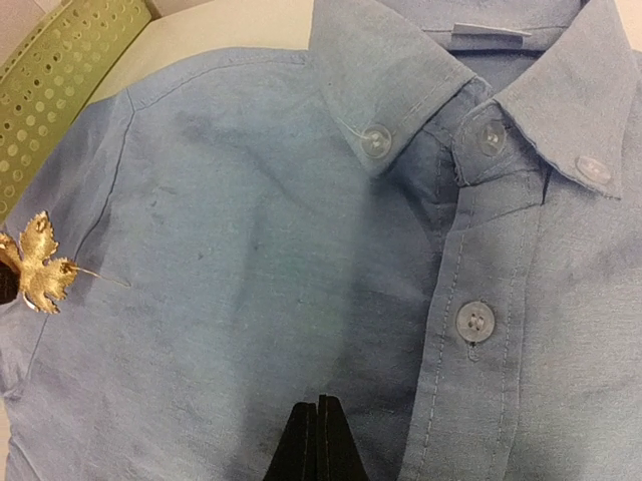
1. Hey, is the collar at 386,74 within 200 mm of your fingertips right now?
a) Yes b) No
a
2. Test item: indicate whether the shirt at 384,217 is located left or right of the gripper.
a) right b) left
a
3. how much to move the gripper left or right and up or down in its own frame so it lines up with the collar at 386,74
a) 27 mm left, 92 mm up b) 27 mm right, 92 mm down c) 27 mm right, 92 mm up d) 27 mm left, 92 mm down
c
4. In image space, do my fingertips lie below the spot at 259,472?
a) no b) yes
a
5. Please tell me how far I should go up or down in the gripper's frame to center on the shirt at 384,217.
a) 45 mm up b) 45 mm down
a
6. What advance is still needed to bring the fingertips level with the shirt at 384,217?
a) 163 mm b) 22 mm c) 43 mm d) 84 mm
c
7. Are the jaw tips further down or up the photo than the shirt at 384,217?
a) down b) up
a
